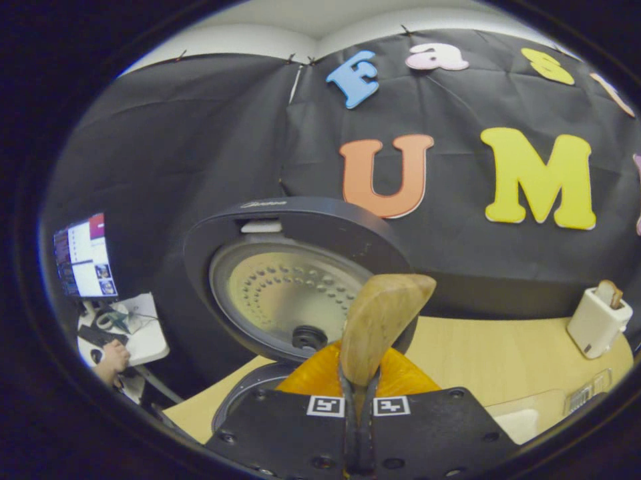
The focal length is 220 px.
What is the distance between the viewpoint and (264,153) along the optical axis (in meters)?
0.848

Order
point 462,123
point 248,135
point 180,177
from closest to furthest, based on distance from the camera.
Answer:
point 462,123 < point 180,177 < point 248,135

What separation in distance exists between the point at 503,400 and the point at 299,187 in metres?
1.023

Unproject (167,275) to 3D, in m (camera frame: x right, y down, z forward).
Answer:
(-0.653, 0.141, 0.749)

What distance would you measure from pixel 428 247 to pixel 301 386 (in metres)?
0.639

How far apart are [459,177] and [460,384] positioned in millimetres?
625

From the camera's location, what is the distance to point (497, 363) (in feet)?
1.001

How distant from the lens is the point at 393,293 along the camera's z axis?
0.087 metres

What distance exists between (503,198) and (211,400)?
0.978 metres

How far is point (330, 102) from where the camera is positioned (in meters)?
0.812

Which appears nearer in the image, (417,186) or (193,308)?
(417,186)

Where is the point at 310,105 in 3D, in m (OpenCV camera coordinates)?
(-0.074, -0.725, 0.857)

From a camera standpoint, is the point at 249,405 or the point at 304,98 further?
the point at 304,98

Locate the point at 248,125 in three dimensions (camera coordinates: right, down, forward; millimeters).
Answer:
(-321, -552, 782)

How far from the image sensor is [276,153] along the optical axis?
88.0 centimetres

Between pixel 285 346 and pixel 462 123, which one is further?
pixel 462 123

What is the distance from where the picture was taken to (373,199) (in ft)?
2.391

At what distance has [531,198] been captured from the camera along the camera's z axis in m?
0.384

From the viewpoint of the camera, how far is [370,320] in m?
0.087

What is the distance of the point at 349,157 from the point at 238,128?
49.3 centimetres

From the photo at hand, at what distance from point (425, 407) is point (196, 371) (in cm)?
123.8

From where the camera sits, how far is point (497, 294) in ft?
1.579

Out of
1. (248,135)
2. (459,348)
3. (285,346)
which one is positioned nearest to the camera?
(285,346)
